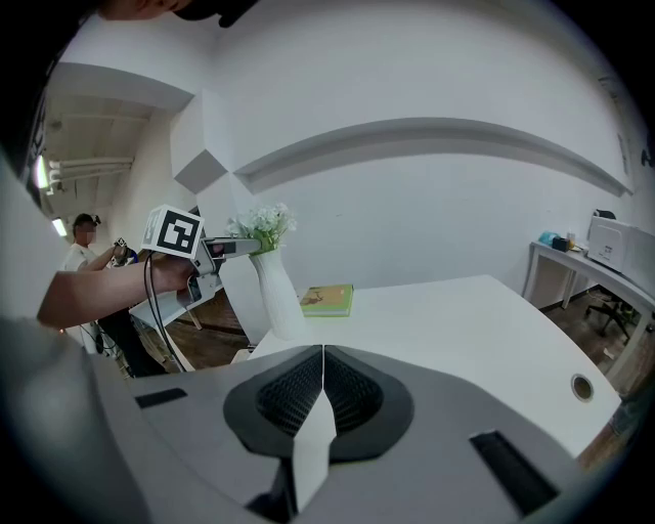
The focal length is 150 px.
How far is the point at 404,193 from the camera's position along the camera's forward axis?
30.34 inches

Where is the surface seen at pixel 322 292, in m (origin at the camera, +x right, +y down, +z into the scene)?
(-0.010, 0.078, 0.543)

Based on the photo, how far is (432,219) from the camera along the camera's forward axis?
78.0 centimetres

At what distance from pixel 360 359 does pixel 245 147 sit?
3.719 feet

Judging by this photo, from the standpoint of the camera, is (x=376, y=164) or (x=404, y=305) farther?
(x=376, y=164)

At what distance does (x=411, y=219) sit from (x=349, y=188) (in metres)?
0.404

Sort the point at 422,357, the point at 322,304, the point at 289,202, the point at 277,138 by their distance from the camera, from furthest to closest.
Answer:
the point at 289,202 > the point at 277,138 > the point at 322,304 > the point at 422,357

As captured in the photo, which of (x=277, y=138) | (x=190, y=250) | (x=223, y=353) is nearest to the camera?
(x=190, y=250)

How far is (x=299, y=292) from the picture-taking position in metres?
0.582

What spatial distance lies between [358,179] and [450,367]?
913 millimetres

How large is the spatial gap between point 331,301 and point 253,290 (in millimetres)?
761

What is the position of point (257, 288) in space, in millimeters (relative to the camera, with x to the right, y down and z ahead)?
(-469, 123, 1014)

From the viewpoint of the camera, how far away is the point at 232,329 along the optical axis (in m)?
1.646

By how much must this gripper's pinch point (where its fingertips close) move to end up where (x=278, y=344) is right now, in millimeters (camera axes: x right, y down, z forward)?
(-116, 141, 269)

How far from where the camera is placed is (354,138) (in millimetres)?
714

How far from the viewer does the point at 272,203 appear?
0.964 metres

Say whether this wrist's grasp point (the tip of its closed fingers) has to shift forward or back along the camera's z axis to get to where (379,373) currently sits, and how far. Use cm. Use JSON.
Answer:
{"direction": "back", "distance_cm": 3.8}

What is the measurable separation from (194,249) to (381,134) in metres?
1.004

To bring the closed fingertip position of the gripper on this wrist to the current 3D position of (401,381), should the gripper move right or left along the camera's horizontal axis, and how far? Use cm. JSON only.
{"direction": "right", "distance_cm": 4.3}

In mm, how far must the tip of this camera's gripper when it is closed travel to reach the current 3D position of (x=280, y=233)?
252

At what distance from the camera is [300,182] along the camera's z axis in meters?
0.878

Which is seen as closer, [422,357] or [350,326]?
[422,357]

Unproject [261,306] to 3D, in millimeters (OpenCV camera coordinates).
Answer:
(-468, 265, 1071)

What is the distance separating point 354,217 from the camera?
886 millimetres

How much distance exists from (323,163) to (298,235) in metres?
0.480

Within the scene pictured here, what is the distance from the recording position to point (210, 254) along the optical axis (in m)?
0.214

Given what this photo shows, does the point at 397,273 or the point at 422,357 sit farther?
the point at 397,273
